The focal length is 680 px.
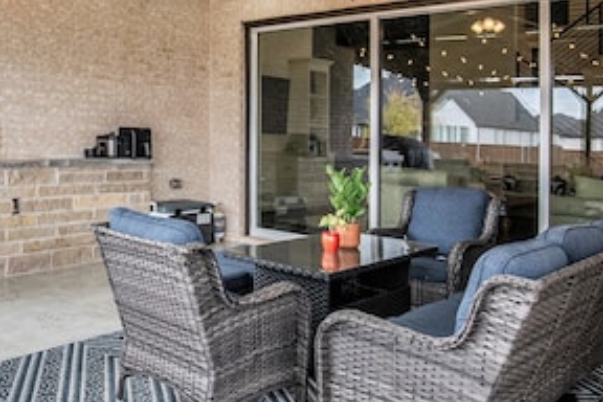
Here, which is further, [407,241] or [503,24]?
[503,24]

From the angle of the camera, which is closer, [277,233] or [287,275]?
[287,275]

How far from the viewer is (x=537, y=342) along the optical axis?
2.73m

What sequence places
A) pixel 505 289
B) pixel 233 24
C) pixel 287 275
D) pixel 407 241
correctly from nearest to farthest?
pixel 505 289, pixel 287 275, pixel 407 241, pixel 233 24

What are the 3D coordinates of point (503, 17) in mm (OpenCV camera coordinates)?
(1654, -1555, 5962)

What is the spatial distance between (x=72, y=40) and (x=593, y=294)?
192 inches

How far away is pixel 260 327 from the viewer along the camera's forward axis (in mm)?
3077

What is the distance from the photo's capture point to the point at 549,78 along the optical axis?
5748mm

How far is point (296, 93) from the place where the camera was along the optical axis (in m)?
7.34

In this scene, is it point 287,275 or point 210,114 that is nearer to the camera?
point 287,275

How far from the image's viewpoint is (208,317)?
2.81 metres

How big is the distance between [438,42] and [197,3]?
273 cm

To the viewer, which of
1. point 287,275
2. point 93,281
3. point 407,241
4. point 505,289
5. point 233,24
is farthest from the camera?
point 233,24

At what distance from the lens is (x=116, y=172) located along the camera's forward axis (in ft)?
21.3

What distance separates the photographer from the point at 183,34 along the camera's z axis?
23.9ft

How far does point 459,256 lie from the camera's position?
4480 millimetres

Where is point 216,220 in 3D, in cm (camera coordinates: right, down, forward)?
(-95, 21, 750)

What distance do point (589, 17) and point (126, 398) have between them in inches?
176

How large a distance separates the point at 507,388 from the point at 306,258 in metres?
1.43

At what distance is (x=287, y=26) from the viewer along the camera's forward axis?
7.15 m

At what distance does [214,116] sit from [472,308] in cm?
550

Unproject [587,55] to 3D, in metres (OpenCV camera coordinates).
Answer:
(2.15, -1.15, 5.64)

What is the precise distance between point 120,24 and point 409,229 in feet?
11.5
